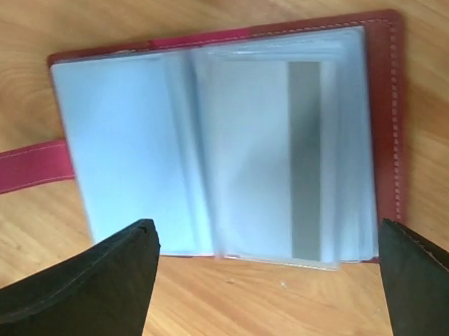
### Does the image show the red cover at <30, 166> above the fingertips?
Yes

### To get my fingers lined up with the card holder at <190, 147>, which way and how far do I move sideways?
Left: 2.8 centimetres

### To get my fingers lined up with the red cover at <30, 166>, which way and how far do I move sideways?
Left: 11.3 centimetres

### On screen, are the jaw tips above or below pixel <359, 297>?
Above

